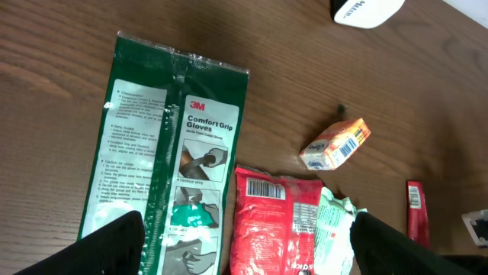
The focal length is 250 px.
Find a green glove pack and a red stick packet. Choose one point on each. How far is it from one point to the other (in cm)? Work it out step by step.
Green glove pack: pixel (175, 98), depth ≈ 25.5 cm
Red stick packet: pixel (275, 218), depth ≈ 26.3 cm
Offset across the image ≈ 16.3 cm
Depth offset = 26.3 − 25.5 = 0.8 cm
Total distance = √(offset across the image² + depth offset²) = √(16.3² + 0.8²) = 16.3 cm
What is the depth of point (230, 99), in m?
0.28
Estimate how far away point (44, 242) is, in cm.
21.6
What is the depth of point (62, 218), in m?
0.22
